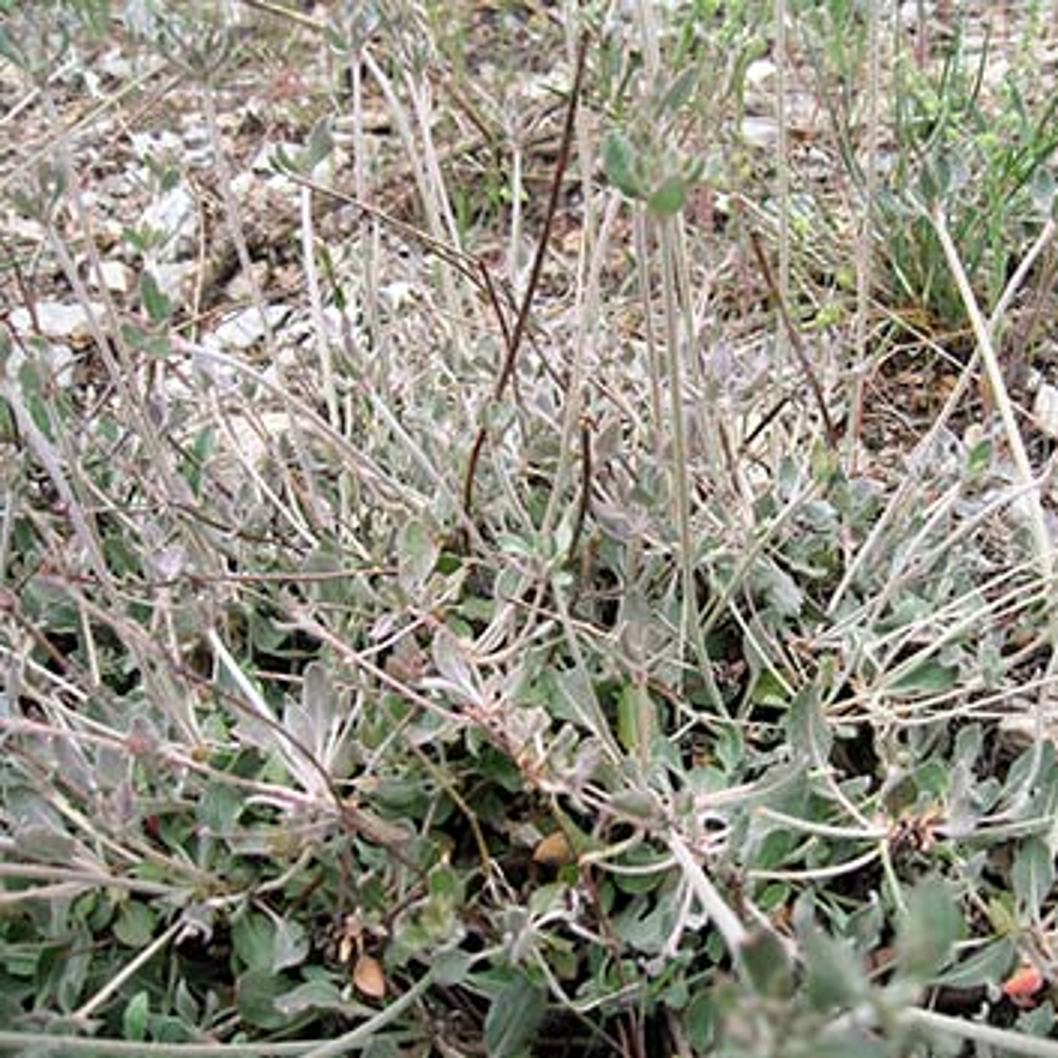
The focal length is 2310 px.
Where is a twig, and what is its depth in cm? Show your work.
Position in the image: (534, 274)
Edges: (469, 514), (582, 40)
Apparent span = sqrt((582 - 469)^2 + (514 - 40)^2) = 487 px
Actual span: about 13.2 cm
Depth = focal length * actual span / apparent span = 2310 * 13.2 / 487 = 62.6 cm
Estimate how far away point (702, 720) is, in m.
0.68
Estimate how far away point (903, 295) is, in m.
0.88
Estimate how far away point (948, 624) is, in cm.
70.3
